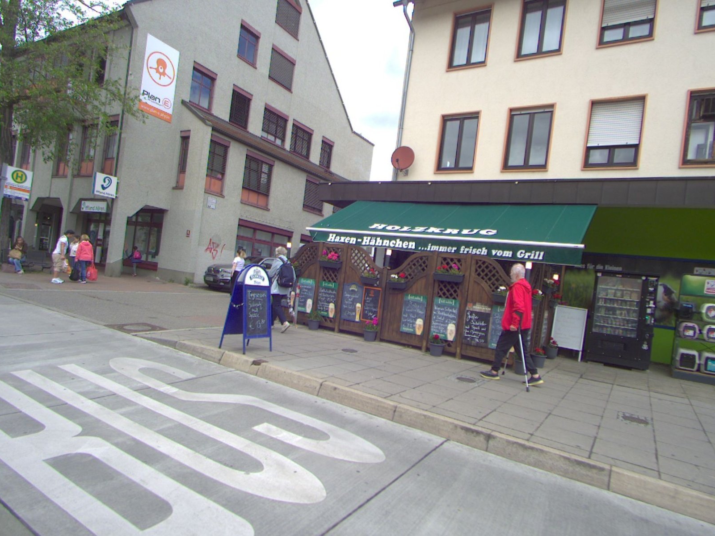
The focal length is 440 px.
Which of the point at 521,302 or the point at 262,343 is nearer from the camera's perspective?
the point at 521,302

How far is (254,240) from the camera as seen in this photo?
22270 mm

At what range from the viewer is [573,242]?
7.46 m

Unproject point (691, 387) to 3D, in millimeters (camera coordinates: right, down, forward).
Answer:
(6027, 2076, 7920)

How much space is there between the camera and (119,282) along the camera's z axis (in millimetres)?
16453

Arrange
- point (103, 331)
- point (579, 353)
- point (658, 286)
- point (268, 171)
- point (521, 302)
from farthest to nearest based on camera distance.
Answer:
1. point (268, 171)
2. point (579, 353)
3. point (658, 286)
4. point (103, 331)
5. point (521, 302)

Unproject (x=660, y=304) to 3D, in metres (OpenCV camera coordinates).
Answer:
(6.94, 0.81, 10.08)

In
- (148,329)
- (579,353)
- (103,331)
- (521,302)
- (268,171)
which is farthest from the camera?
(268,171)

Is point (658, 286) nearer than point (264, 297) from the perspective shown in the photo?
No

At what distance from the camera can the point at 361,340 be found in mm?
9051

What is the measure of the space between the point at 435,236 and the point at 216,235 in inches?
545

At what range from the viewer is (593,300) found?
10.8 metres

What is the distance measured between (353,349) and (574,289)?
21.3 ft

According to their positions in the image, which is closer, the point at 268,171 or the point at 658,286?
the point at 658,286

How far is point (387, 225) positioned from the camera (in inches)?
395

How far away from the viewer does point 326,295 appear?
9795mm

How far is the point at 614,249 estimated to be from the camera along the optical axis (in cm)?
1064

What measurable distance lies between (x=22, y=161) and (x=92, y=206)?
803cm

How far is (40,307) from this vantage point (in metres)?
8.87

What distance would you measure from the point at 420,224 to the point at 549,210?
2.68 meters

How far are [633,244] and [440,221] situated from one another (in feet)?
15.5

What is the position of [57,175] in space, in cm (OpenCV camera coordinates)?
(-1425, -424, 2109)

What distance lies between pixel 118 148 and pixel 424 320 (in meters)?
15.7
